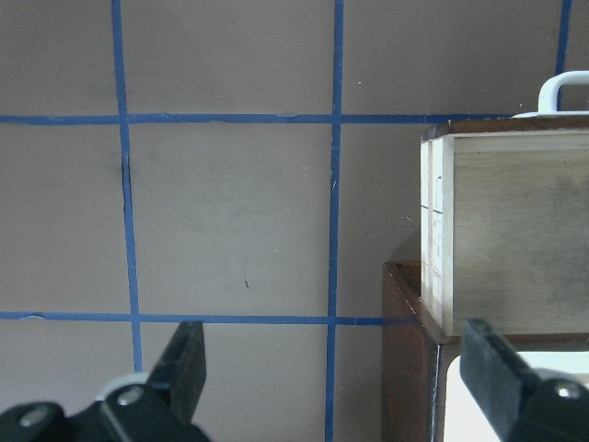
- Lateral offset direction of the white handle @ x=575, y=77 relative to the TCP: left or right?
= right
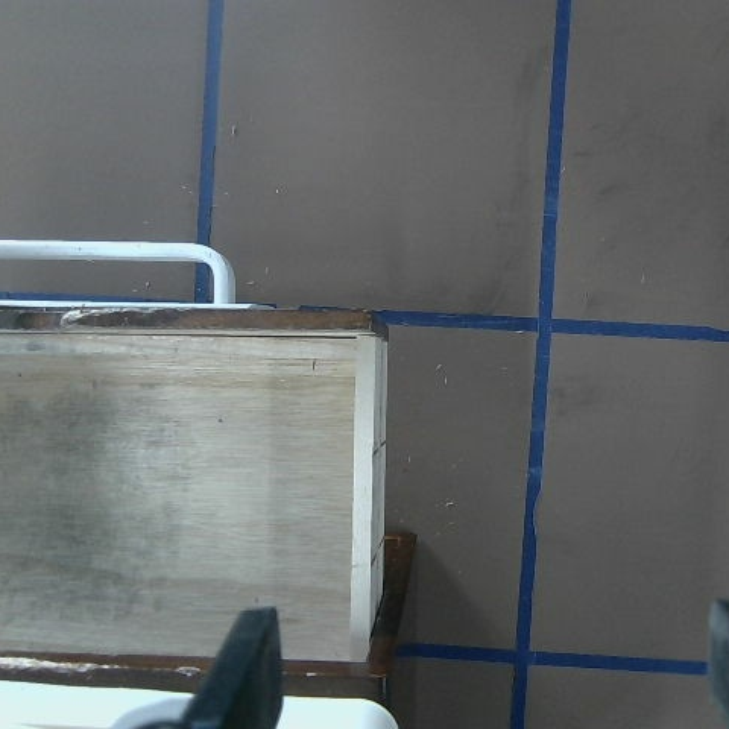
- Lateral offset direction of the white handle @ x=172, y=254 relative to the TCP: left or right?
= left
